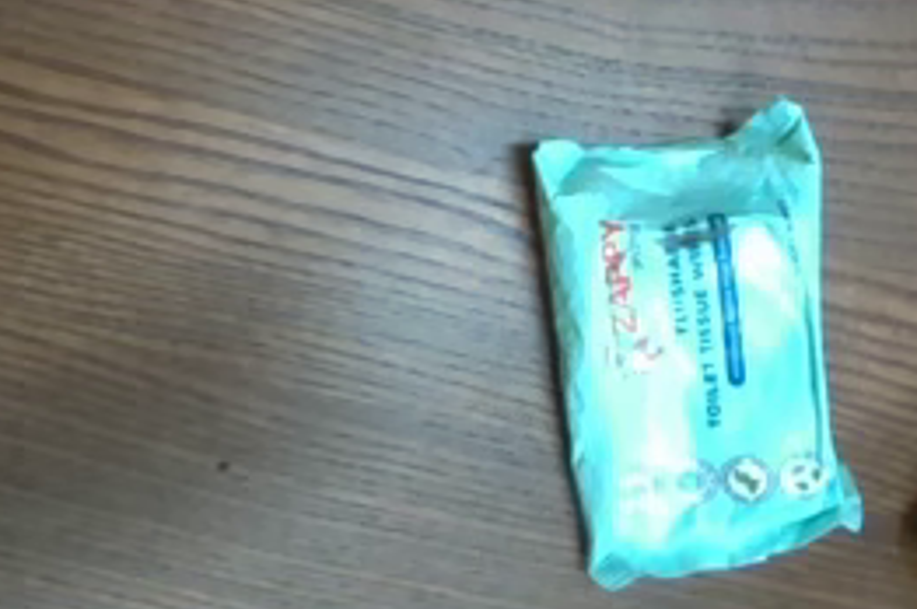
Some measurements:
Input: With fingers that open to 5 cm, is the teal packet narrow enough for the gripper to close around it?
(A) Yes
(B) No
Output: (B) No
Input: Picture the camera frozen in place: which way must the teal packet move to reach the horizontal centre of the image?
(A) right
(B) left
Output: (B) left
